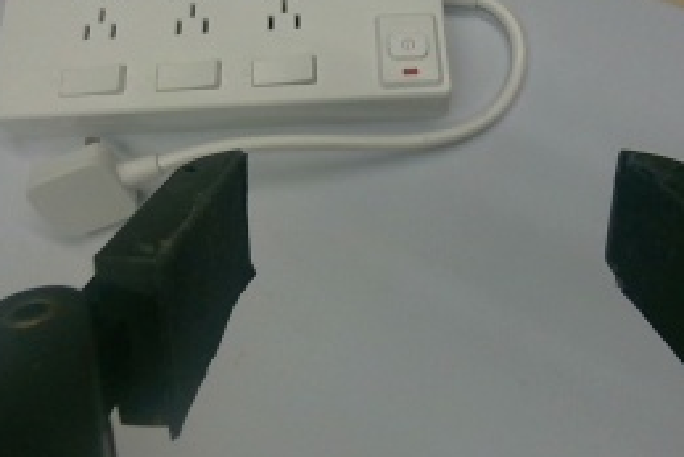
(1) How wide is the white plug @ (80, 196), for grasping purposes? Answer in inches. Just the number.
Solution: 1.4
(2) Tell me how far it is between the white plug @ (80, 196) and the power strip @ (188, 40). Answer in inches. Just the number.
Solution: 3.3
